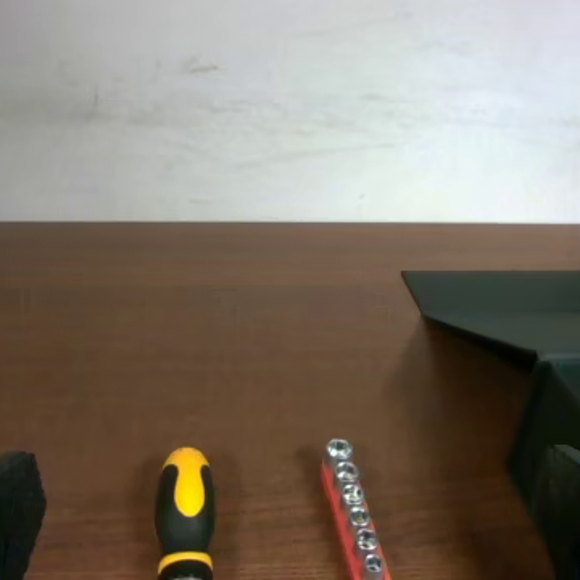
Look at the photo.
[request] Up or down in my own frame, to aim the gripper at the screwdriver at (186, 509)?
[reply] Move down.
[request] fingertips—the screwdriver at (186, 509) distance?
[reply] 6.9 in, roughly.
